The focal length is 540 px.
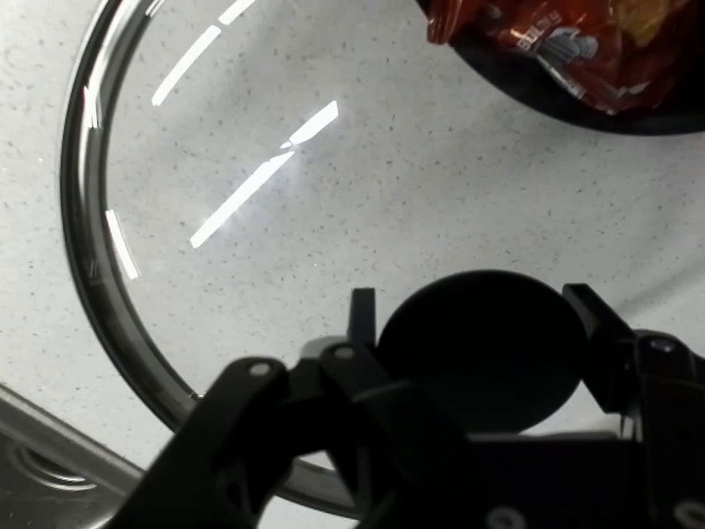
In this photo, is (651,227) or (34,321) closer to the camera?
(651,227)

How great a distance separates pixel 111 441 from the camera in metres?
0.440

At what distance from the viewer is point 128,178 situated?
1.030 ft

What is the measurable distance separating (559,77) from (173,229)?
23.4cm

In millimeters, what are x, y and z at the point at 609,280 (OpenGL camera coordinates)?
(175, -11, -359)

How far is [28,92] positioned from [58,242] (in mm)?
92

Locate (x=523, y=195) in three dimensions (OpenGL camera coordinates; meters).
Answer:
(0.105, 0.042, -0.323)

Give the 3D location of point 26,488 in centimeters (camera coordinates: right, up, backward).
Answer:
(-40.5, -27.8, -68.6)

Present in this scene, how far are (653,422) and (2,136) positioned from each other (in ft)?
1.101

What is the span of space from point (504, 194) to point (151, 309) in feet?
0.799

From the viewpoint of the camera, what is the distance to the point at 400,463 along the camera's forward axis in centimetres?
8.0

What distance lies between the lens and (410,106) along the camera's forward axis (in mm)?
292

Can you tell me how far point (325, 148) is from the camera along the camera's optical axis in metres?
0.305

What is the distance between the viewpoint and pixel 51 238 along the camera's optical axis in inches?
13.24

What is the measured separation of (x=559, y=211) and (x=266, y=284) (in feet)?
0.636

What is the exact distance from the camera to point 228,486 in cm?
9.1

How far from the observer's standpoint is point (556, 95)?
227 mm

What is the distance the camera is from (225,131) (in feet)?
0.980

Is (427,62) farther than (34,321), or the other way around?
(34,321)

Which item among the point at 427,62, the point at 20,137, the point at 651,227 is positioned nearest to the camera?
the point at 427,62

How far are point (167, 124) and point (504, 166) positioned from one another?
0.632 feet

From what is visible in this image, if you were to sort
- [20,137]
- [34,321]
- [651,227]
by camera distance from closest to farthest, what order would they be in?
[20,137], [651,227], [34,321]

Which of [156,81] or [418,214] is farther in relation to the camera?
[418,214]
